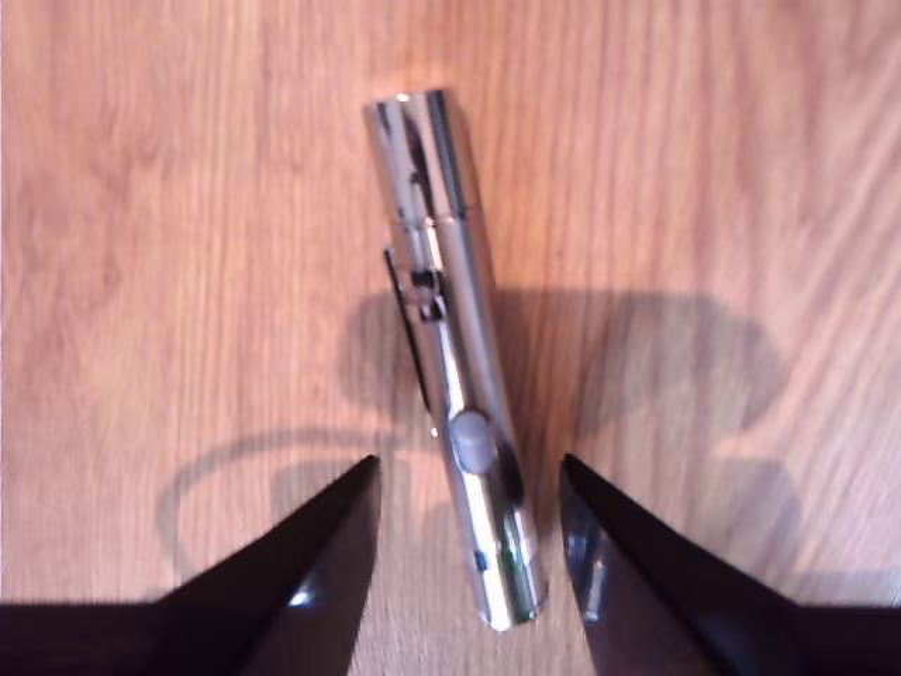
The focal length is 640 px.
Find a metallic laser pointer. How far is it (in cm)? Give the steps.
Position in the image: (451, 354)
Edges: (409, 92), (499, 631)
Span in pixels = √((499 - 409)² + (631 - 92)²) = 546 px
Physical span ≈ 10.9 cm
Distance from the camera = focal length · physical span / span in pixels = 640 · 10.9 / 546 = 12.8 cm
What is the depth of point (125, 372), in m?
0.133
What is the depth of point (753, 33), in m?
0.122
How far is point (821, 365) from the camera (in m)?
0.144
